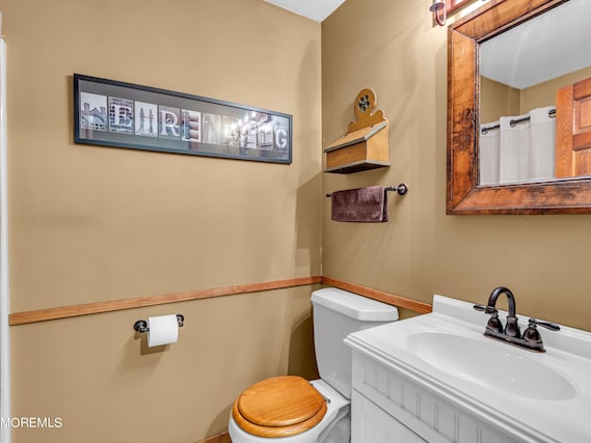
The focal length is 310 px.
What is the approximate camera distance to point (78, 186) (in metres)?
1.31

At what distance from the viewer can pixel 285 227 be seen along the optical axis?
1839 millimetres

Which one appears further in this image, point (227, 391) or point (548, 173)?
point (227, 391)

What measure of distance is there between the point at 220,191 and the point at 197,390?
1.04 meters

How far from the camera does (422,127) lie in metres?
1.35

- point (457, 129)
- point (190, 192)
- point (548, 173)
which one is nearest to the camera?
point (548, 173)

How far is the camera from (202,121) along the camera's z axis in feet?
5.12

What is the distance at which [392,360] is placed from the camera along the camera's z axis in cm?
88

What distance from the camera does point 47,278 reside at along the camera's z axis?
1253 millimetres

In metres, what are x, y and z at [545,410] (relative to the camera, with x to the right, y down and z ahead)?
(0.52, 0.39, 0.65)

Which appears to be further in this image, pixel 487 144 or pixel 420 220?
pixel 420 220

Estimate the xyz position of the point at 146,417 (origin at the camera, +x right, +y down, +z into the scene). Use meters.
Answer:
(-0.71, 0.93, 1.45)

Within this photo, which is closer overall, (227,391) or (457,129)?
(457,129)

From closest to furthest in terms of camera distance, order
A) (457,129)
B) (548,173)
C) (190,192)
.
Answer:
(548,173) → (457,129) → (190,192)

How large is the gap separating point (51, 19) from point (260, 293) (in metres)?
1.56

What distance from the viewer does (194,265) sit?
1560 millimetres

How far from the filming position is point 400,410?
88cm

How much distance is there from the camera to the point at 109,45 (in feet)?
4.45

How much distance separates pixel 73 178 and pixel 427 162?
4.97ft

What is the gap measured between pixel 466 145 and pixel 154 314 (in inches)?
60.6

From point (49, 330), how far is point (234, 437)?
880 mm

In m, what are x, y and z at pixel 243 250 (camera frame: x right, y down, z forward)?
(-0.29, 0.16, 1.70)

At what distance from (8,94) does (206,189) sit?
2.75 feet
